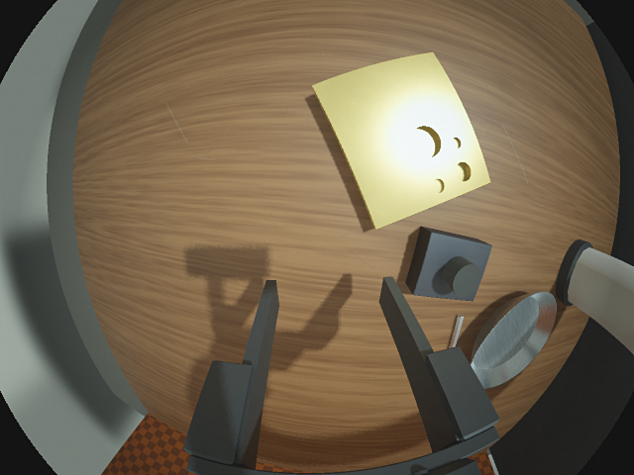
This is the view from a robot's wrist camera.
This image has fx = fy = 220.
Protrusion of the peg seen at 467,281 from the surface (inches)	0.7 in
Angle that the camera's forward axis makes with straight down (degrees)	14 deg
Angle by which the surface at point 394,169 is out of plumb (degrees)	90 deg
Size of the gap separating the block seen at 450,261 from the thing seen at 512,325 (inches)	1.7 in
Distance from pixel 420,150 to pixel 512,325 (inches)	8.7 in
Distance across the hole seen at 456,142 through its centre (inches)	0.3 in
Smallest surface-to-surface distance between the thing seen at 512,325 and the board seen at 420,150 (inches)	4.6 in
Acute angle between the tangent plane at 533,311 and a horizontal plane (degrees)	1 deg
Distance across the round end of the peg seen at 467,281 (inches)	1.0 in
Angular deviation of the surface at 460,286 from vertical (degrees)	89 deg
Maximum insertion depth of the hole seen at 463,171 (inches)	0.3 in
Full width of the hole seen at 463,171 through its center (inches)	0.6 in
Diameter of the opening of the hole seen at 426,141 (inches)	0.9 in
